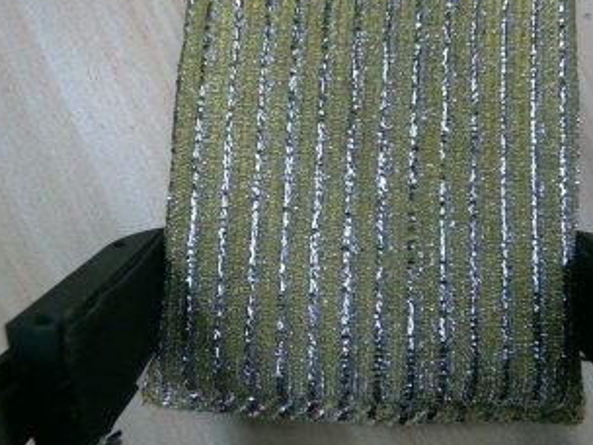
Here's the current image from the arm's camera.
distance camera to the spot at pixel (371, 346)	7.8 cm
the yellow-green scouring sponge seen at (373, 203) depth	8.1 cm
